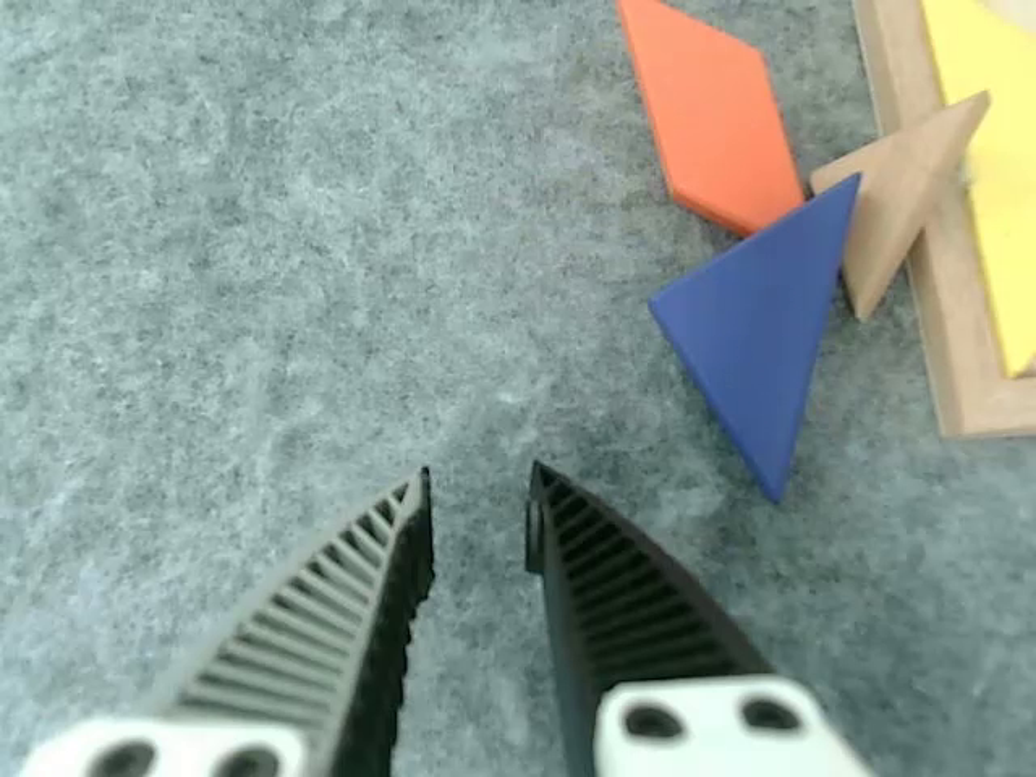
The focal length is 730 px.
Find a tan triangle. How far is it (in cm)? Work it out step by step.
Pixel: (908, 165)
Endpoints: (842, 158), (930, 209)
Apparent size = sqrt((930 - 842)^2 + (209 - 158)^2) = 102 px
Real size: about 2.1 cm
Distance = focal length * real size / apparent size = 730 * 2.1 / 102 = 15.0 cm
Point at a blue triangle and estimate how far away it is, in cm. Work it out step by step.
Pixel: (742, 319)
Endpoints: (653, 298), (820, 339)
Apparent size = sqrt((820 - 653)^2 + (339 - 298)^2) = 172 px
Real size: about 3.3 cm
Distance = focal length * real size / apparent size = 730 * 3.3 / 172 = 14.0 cm
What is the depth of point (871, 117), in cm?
16.6
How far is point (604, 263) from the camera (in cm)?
16.1
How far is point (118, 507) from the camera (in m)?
0.153
